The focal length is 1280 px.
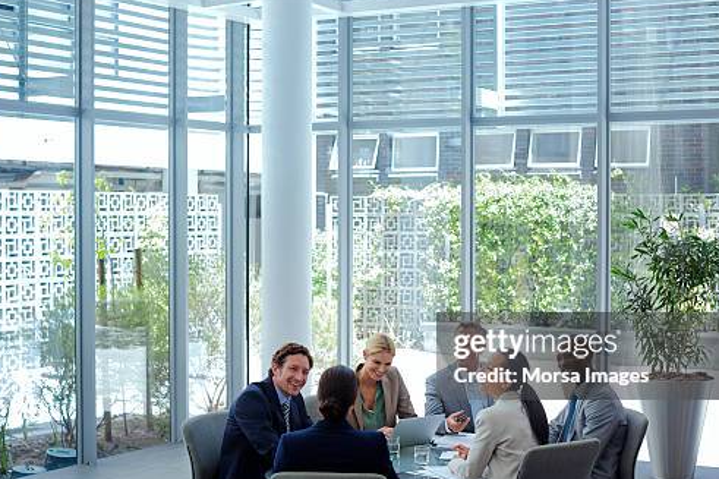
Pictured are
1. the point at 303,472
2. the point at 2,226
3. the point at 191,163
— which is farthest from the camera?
the point at 191,163

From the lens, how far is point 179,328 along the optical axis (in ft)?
34.5

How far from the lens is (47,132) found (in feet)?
30.6

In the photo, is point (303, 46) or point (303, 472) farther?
point (303, 46)

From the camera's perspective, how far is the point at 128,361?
33.1 feet

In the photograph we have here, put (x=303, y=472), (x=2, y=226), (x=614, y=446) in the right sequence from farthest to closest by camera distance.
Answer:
(x=2, y=226) > (x=614, y=446) > (x=303, y=472)

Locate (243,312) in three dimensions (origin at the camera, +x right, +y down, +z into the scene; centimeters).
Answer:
(-101, 64, 1118)

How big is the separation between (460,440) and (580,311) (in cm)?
355

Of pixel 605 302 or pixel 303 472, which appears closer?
pixel 303 472

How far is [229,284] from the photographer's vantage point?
435 inches

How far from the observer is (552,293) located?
10031 mm

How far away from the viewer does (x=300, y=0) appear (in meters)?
9.03

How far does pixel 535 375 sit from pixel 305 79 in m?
3.12

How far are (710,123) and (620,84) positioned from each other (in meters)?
0.75

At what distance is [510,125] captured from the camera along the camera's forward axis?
10.2 meters

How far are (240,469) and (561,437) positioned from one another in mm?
1755

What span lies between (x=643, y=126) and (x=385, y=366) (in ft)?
12.7

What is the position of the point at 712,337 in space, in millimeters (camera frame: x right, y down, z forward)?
(2632, 732, 9553)

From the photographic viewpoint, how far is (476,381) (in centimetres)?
725

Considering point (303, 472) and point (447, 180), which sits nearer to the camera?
point (303, 472)

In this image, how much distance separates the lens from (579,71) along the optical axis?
9.94m

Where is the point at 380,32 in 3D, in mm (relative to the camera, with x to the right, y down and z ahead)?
(170, -1716, 10672)

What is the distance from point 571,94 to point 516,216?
41.0 inches
